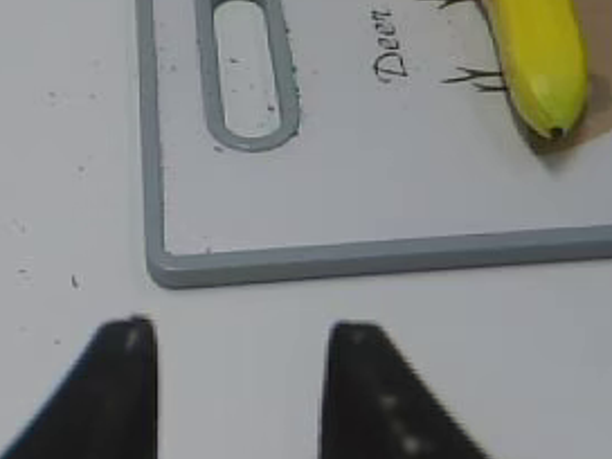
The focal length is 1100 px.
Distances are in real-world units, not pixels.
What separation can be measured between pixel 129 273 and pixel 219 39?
130mm

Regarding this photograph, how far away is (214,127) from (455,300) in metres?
0.12

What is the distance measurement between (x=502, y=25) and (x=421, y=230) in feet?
0.33

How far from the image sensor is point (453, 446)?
9.5cm

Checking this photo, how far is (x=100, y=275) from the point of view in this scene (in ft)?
1.37

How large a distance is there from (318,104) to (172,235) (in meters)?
0.09

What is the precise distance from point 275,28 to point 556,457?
8.63 inches

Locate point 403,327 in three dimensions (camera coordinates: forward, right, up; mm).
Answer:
(411, 35, -35)

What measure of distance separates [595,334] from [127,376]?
1.094 feet

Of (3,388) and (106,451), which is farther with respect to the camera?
(3,388)

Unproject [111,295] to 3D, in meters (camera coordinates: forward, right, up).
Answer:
(0.413, -0.073, -0.025)

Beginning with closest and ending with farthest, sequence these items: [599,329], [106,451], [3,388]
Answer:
[106,451]
[3,388]
[599,329]

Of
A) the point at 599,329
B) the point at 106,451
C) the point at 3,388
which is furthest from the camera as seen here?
the point at 599,329

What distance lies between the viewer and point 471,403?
0.40 meters

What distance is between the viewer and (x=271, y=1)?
19.86 inches

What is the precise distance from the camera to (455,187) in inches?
17.49

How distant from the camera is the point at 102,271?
0.42 metres

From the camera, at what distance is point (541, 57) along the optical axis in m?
0.45

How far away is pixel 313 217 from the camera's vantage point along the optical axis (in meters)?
0.43

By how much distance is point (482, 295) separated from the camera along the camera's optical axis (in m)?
0.42

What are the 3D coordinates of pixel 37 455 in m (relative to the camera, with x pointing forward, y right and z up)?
(0.090, -0.022, -0.018)

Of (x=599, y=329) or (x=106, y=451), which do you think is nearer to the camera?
(x=106, y=451)
